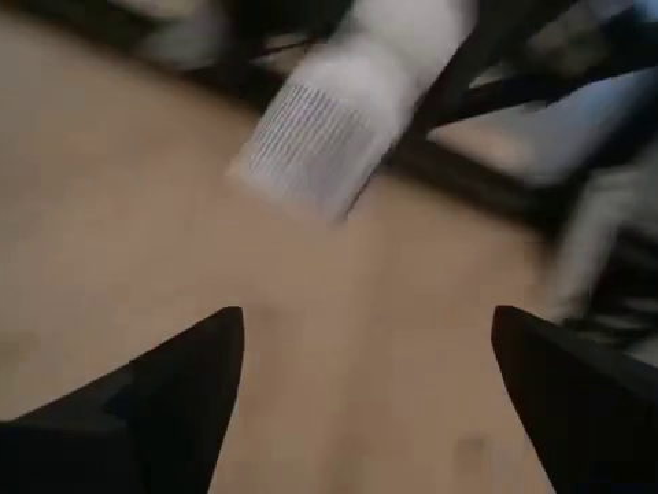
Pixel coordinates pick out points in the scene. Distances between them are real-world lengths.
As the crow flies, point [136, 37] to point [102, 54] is 0.038 meters.
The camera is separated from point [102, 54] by 0.425 meters.
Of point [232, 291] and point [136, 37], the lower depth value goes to point [232, 291].
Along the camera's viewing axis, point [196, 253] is 0.327 meters out.
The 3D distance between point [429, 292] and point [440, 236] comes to 0.076 meters.
